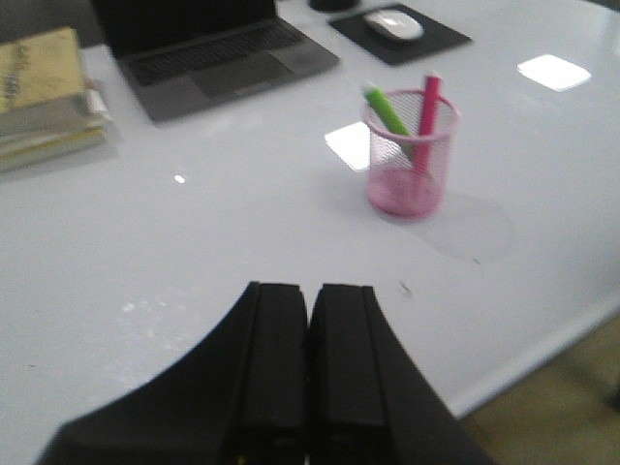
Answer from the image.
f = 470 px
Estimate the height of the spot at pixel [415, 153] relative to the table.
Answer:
~0.083 m
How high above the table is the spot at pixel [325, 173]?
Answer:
~0.000 m
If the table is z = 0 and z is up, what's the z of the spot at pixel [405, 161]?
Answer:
~0.074 m
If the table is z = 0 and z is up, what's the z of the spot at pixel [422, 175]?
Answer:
~0.057 m
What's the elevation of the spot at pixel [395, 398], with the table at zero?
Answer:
~0.264 m
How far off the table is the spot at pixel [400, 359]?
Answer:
~0.258 m
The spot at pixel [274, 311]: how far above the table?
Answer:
~0.253 m
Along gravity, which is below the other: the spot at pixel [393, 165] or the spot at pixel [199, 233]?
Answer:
the spot at pixel [199, 233]
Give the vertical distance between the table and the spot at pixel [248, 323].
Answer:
~0.257 m
